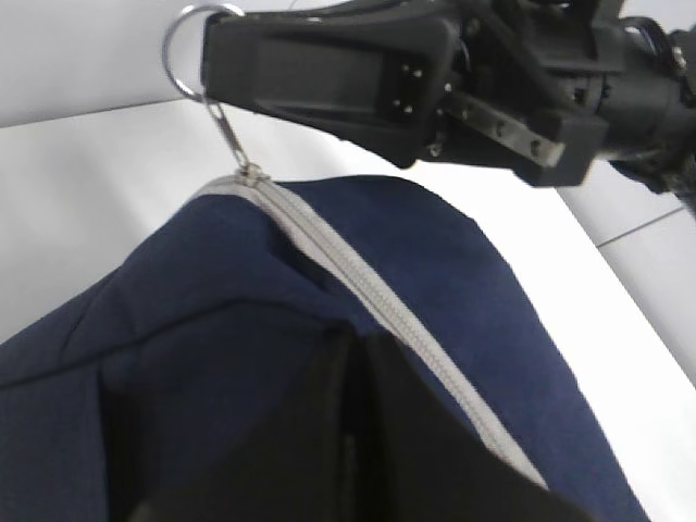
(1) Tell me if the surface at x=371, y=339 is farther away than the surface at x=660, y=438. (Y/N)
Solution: N
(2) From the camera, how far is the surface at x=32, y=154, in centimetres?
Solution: 36.6
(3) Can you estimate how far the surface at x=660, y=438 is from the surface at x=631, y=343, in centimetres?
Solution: 11.8
